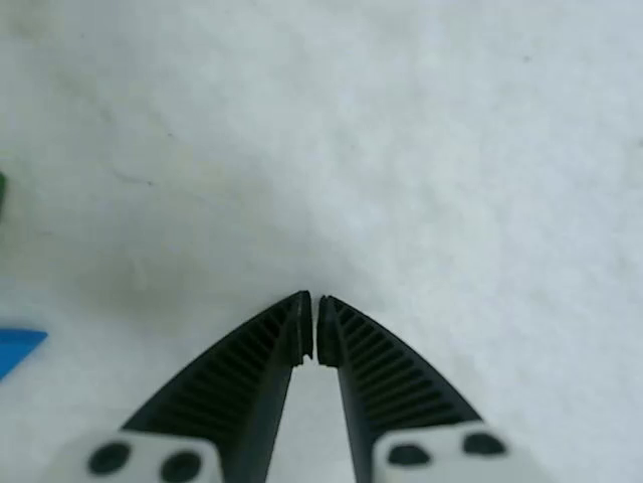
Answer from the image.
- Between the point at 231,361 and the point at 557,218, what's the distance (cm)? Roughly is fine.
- 9 centimetres
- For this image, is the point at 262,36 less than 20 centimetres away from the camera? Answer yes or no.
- Yes
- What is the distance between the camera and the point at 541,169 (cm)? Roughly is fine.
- 11 centimetres
